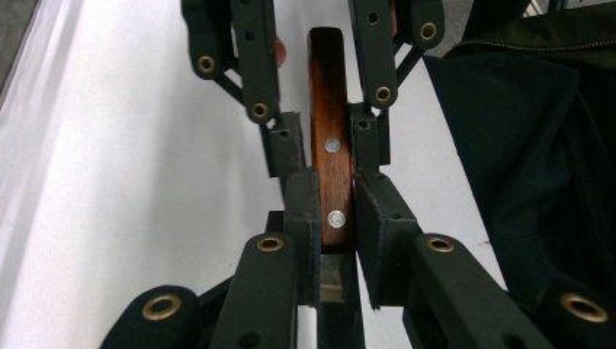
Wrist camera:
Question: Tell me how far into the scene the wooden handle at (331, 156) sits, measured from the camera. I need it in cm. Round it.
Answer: The depth is 10 cm.

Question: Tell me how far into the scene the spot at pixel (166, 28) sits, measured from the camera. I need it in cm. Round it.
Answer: It's about 22 cm away.

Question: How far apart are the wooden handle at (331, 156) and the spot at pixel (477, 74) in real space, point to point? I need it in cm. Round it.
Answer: About 24 cm, straight-line.

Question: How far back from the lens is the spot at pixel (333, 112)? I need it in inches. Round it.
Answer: Around 4 in.

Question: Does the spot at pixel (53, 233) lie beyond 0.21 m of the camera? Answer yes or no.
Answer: No.

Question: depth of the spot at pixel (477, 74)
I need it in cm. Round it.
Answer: 28 cm from the camera.

